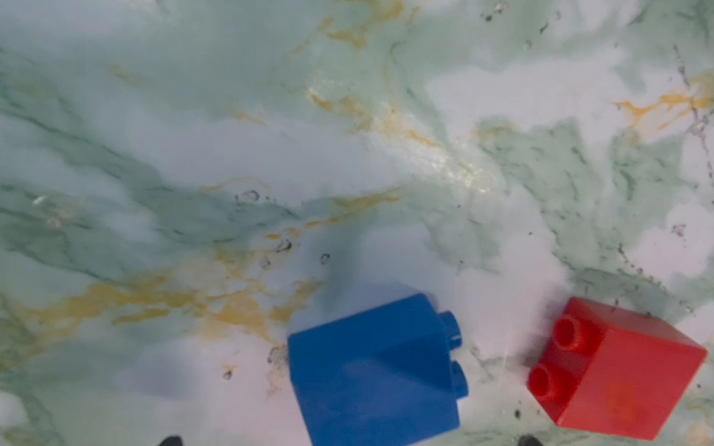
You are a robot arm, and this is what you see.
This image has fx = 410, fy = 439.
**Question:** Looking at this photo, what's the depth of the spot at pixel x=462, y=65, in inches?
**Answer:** Depth: 3.7 in.

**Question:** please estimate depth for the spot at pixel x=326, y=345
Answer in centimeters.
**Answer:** 10.3 cm.

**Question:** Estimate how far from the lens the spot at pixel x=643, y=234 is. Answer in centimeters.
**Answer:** 12.2 cm from the camera.

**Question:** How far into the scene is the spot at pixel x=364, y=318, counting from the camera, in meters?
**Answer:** It's roughly 0.108 m from the lens.

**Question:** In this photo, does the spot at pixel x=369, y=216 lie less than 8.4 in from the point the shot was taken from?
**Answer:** Yep.

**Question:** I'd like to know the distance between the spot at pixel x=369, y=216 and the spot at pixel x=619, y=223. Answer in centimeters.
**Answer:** Just about 7.3 cm.

